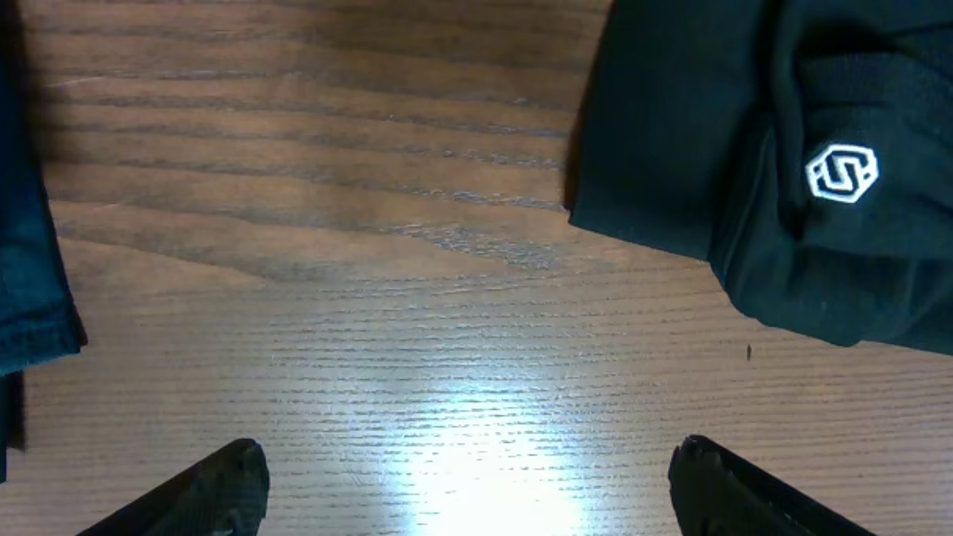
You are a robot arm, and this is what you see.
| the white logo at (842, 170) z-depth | 14.9 cm |
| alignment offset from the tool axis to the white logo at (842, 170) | right by 11.0 cm / up by 3.7 cm |
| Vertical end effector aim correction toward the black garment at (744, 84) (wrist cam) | up |
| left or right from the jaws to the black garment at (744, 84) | right |
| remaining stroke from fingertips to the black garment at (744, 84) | 11.5 cm |
